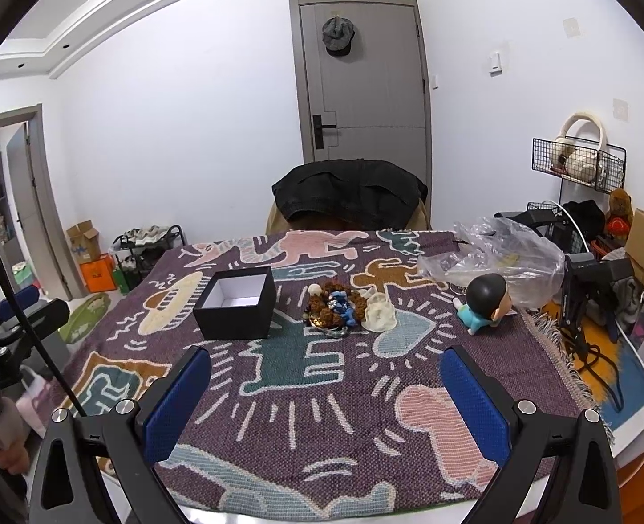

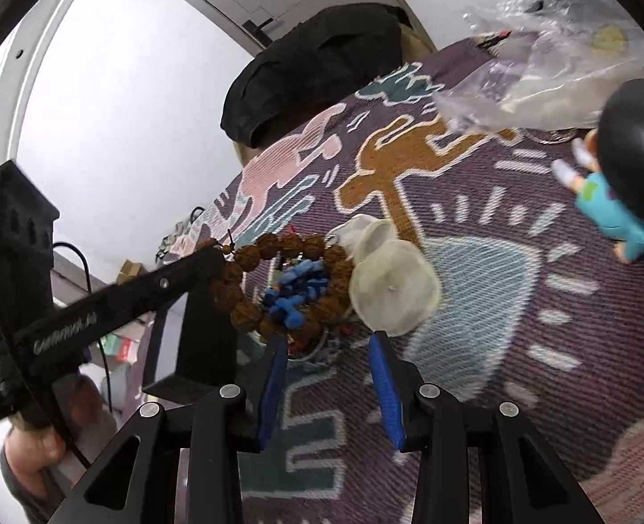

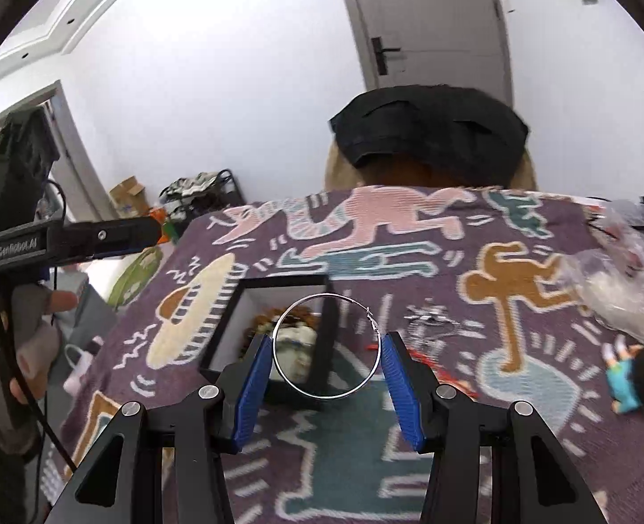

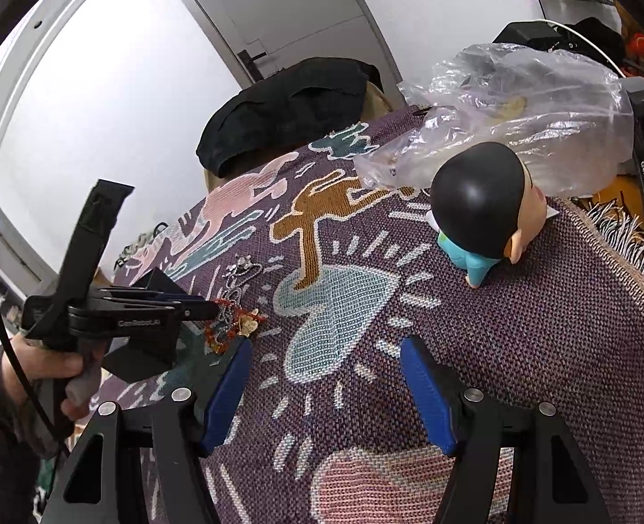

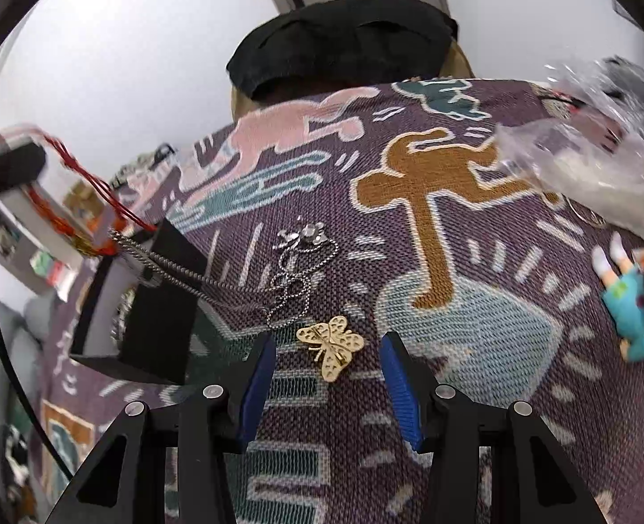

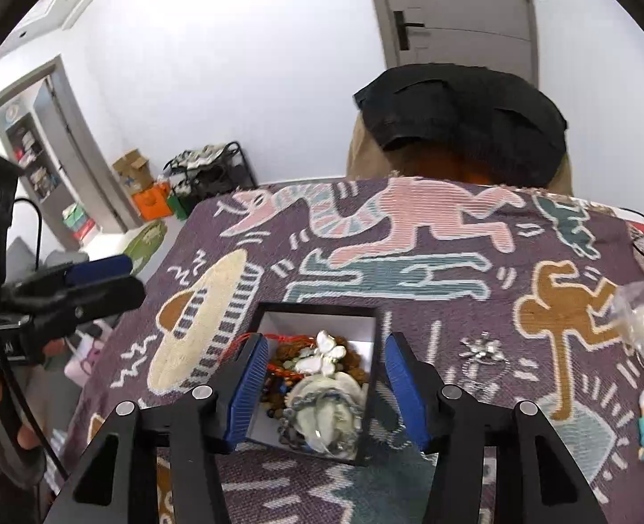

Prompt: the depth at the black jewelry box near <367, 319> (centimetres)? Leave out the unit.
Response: 20.9

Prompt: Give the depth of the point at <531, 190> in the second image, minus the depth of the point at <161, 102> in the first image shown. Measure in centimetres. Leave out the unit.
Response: -138.8

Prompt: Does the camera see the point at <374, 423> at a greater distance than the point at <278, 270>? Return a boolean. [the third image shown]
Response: false

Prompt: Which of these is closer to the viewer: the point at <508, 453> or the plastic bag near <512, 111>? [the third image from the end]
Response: point at <508, 453>

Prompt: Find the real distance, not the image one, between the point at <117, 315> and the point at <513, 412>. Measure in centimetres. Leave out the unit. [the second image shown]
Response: 15.2

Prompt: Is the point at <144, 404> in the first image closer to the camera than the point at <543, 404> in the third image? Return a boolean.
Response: true

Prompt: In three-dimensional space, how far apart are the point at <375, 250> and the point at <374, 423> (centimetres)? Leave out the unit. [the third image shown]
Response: 22.8

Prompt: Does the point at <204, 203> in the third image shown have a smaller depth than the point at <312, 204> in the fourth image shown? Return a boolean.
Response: false

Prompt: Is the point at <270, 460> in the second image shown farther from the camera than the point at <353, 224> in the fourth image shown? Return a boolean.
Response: false

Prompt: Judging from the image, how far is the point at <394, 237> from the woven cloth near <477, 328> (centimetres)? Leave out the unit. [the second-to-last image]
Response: 8.3

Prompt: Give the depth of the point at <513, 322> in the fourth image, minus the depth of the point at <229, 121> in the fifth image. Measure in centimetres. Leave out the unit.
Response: -137.2

